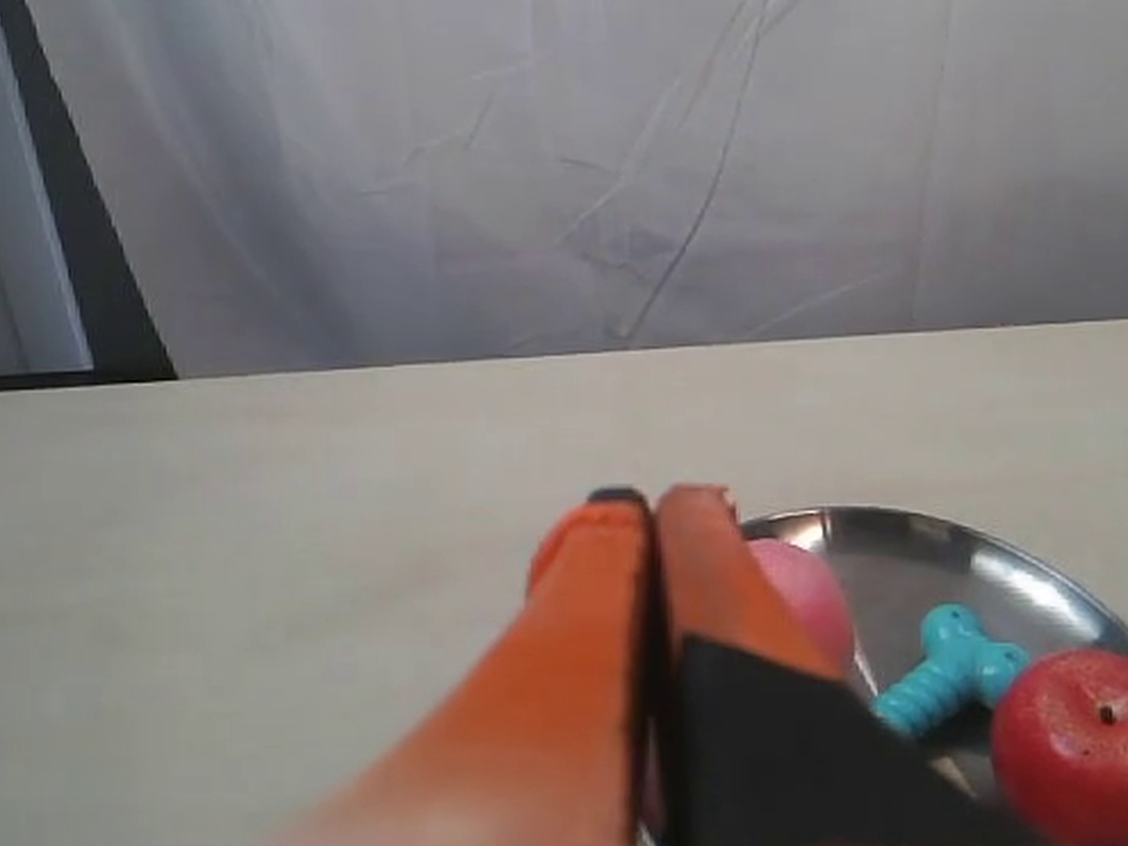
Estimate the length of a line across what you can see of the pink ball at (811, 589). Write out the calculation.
Physical size ~ 5.8 cm
Edge pixels: (777, 542), (854, 649)
Size in the image = sqrt((854 - 777)**2 + (649 - 542)**2) = 132 px
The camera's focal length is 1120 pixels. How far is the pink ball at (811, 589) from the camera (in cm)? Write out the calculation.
Depth = focal length * physical size / size in the image = 1120 * 5.8 / 132 = 49.2 cm
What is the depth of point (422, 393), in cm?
75.3
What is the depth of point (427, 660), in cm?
55.4
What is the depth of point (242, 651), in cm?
55.9
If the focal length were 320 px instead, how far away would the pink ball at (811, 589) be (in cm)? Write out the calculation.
Depth = focal length * physical size / size in the image = 320 * 5.8 / 132 = 14.1 cm
